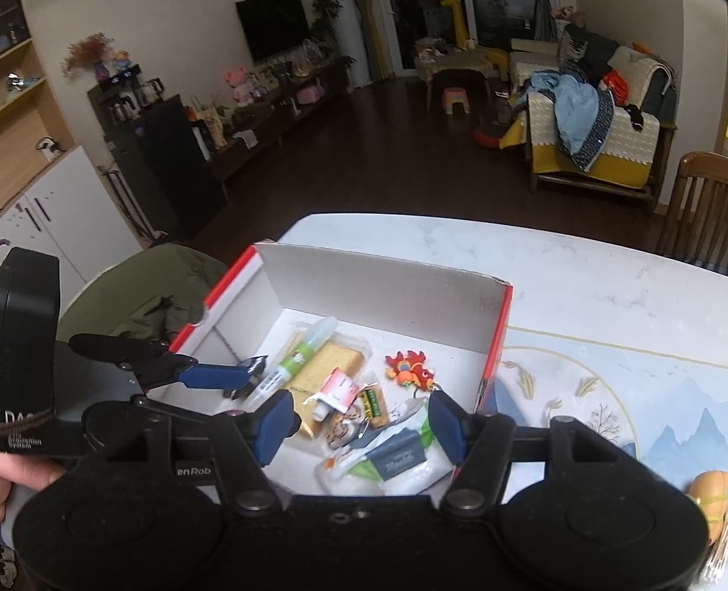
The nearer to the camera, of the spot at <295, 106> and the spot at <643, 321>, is the spot at <643, 321>.
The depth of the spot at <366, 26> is 356 cm.
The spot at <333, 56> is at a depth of 355 cm.
